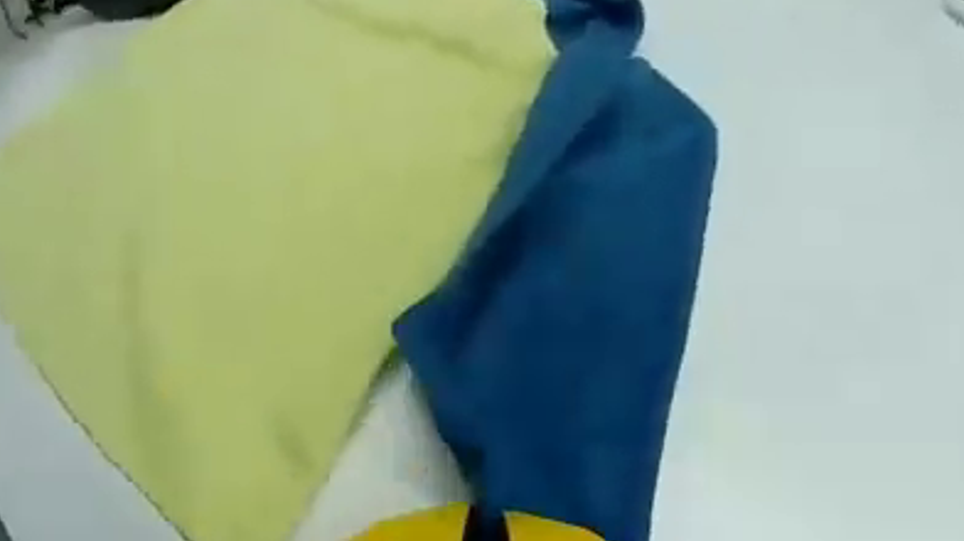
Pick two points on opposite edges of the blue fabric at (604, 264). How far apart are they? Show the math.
Physical span ≈ 8.4 cm
Endpoints: (470, 239), (695, 281)
Apparent span = √((695 - 470)² + (281 - 239)²) = 229 px
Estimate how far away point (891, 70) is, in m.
0.304
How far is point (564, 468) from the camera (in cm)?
14.0
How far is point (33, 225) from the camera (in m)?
0.213
